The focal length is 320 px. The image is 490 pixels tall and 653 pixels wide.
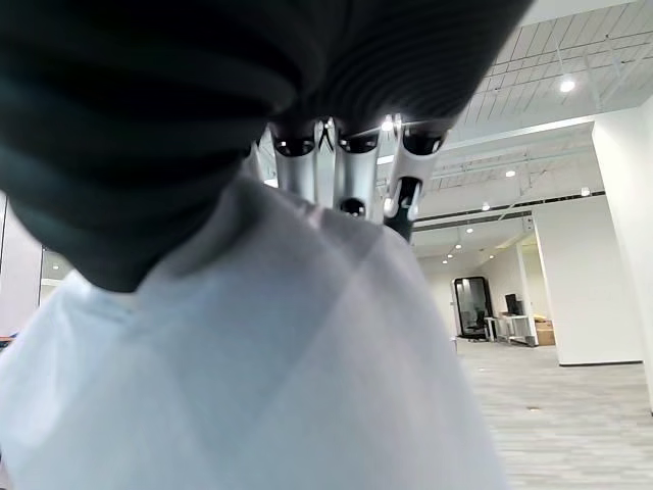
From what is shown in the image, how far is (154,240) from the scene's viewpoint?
66 mm

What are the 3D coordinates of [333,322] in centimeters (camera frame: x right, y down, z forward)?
(0.5, 1.3, 6.9)

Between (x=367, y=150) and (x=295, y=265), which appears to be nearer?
(x=295, y=265)

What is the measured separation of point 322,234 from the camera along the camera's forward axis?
0.260 ft

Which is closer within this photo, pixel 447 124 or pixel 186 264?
pixel 186 264

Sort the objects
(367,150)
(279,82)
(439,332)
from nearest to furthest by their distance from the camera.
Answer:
(279,82)
(439,332)
(367,150)

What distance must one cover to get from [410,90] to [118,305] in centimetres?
7.9

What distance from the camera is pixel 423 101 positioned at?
2.94 inches

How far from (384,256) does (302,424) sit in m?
0.044

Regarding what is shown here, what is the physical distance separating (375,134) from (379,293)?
63 millimetres

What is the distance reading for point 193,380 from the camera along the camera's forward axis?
0.062m

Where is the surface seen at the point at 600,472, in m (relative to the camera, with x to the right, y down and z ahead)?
(1.242, 0.908, 1.358)

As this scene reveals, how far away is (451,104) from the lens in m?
0.077

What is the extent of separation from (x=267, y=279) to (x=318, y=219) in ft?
0.071

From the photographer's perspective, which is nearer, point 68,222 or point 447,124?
point 68,222

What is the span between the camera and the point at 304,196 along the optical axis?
0.127m

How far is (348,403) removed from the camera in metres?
0.063

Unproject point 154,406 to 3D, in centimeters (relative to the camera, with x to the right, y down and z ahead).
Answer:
(-2.9, 2.8, 6.1)

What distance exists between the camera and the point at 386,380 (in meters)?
0.067

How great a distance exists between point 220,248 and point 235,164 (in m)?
0.019

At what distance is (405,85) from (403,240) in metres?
0.039

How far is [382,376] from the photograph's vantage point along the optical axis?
0.067m

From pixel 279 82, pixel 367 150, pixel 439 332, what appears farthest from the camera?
pixel 367 150
